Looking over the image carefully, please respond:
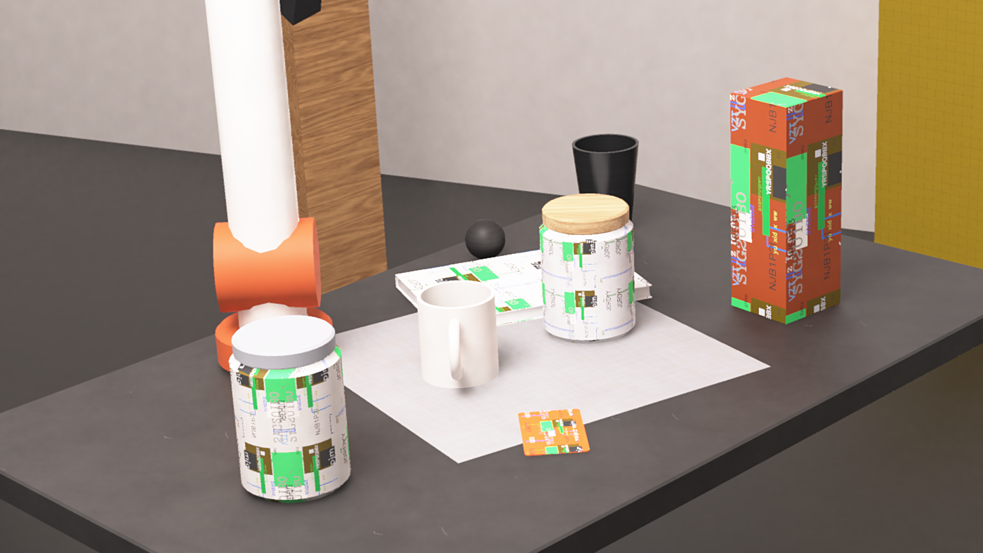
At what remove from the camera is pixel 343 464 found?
1612mm

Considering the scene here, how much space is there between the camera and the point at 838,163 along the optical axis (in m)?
1.891

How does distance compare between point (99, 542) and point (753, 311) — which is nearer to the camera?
point (99, 542)

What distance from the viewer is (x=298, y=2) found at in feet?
7.282

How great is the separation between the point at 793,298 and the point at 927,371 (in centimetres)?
14.3

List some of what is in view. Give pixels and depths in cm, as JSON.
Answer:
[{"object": "ball", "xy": [485, 238], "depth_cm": 208.7}]

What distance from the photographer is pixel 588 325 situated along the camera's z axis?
1.868m

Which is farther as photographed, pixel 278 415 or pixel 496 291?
pixel 496 291

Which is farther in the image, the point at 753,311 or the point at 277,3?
the point at 753,311

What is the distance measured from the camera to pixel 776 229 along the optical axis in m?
1.877

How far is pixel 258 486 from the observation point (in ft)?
5.238

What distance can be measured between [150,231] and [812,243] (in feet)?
9.383

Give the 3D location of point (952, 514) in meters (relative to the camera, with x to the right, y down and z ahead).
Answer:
(0.710, 0.366, 3.082)

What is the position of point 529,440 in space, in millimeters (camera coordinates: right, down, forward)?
(32, 138, 1685)

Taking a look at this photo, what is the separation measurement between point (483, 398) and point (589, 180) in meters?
0.433

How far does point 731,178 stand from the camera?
6.256ft

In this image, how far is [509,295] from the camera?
197.2 centimetres

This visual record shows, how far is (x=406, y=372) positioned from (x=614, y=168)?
1.336 feet
